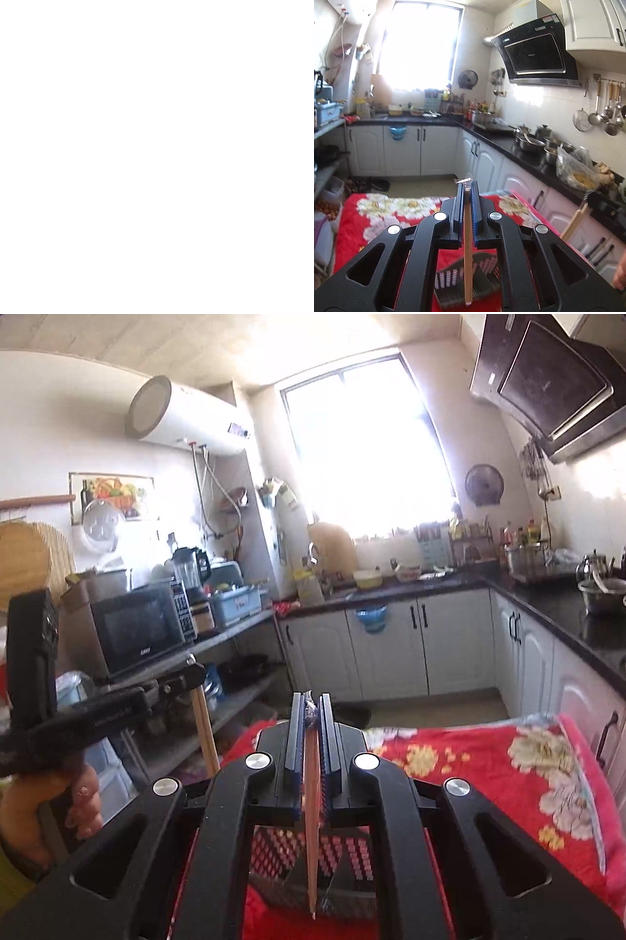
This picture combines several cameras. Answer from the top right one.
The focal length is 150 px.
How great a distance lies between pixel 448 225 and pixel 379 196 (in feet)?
1.861

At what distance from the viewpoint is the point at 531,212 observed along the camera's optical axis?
601mm

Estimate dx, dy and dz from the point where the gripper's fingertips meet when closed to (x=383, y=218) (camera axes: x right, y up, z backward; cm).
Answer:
(-29.1, -18.5, -28.2)

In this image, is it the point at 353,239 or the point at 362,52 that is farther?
the point at 362,52

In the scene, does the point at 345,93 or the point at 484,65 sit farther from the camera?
the point at 484,65

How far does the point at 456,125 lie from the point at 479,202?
1563 mm

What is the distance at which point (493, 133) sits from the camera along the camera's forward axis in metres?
1.251

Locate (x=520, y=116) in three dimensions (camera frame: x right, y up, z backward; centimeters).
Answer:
(55.6, 43.4, -152.7)

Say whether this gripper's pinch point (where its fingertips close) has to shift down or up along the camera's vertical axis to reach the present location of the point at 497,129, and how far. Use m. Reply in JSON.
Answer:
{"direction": "up", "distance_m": 0.265}

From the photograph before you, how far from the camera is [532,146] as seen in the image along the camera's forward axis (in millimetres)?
864

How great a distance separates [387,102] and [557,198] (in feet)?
6.656

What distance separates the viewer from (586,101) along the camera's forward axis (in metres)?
0.798

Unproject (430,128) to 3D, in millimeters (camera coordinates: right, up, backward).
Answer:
(-412, 292, -1495)

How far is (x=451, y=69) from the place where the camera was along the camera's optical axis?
191.1cm

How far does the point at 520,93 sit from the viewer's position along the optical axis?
1478mm

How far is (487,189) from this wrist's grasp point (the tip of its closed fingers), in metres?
1.037

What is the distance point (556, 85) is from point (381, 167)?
194.5 centimetres

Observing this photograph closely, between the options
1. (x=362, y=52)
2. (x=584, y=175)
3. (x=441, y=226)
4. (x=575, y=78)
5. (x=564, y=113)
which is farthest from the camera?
(x=362, y=52)

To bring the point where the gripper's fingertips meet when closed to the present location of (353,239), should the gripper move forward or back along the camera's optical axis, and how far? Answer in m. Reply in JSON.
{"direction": "forward", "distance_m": 0.167}

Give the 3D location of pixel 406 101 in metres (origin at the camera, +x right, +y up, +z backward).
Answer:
(-0.860, 0.740, -1.763)

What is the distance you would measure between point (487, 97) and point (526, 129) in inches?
48.58

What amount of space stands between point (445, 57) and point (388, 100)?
40.85 inches

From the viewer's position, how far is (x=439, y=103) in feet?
6.385

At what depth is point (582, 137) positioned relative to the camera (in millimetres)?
878

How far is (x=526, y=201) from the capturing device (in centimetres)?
68.4

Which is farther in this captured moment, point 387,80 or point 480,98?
point 480,98

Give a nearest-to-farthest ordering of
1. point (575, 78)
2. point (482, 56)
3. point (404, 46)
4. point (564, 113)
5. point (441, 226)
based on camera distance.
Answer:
point (441, 226) < point (575, 78) < point (564, 113) < point (404, 46) < point (482, 56)
